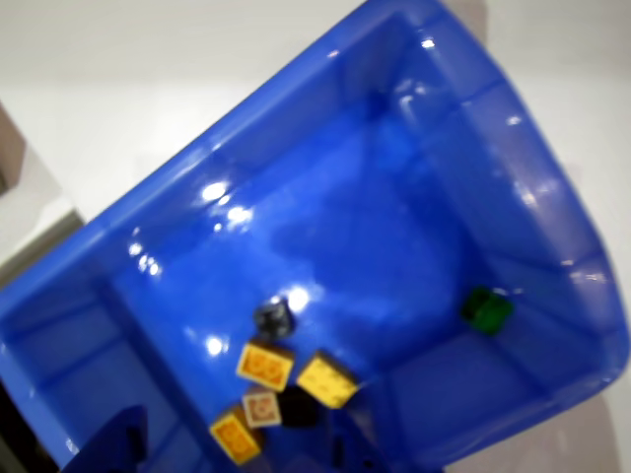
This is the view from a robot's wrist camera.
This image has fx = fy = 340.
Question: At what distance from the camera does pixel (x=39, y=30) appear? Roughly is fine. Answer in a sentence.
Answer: It's roughly 198 mm from the lens.

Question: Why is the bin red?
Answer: The bin isn't red; it is blue.

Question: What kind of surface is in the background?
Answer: The background is a plain white surface, like a tabletop.

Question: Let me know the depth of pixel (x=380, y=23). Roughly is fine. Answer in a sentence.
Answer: It's about 110 mm away.

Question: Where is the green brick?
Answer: The green brick is inside the blue bin, off to the right of the other bricks.

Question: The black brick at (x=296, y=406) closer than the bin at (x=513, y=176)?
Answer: no

